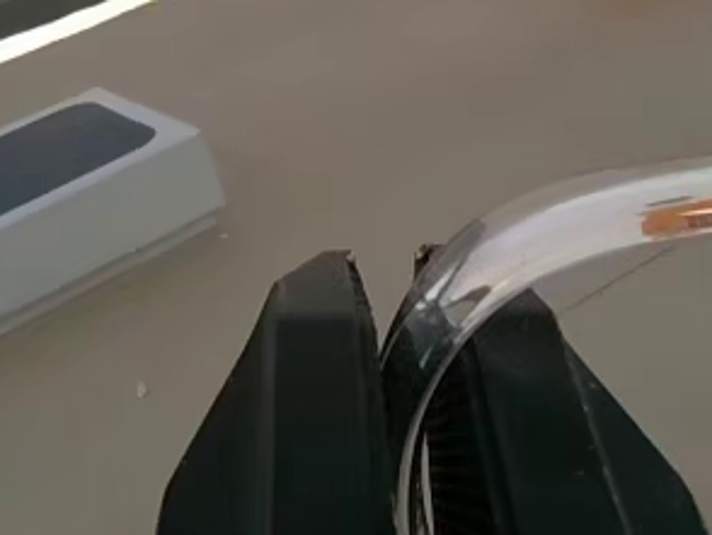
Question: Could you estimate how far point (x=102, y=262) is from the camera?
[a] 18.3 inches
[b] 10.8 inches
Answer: b

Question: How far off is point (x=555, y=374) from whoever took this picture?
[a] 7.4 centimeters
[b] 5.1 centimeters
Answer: a

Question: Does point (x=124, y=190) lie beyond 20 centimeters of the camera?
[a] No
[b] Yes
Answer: b

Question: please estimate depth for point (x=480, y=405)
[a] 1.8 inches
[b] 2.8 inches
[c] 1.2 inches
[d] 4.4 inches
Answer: b

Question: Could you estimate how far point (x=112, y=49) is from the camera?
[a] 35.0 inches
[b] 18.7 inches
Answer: b

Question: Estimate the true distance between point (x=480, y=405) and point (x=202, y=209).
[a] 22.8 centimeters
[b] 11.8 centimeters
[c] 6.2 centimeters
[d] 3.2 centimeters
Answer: a

